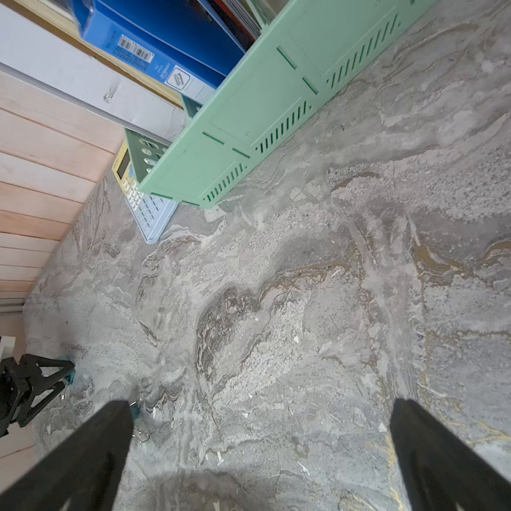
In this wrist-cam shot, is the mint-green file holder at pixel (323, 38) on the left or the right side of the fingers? My answer: right.
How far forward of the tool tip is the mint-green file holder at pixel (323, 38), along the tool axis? 174mm along the approach axis.
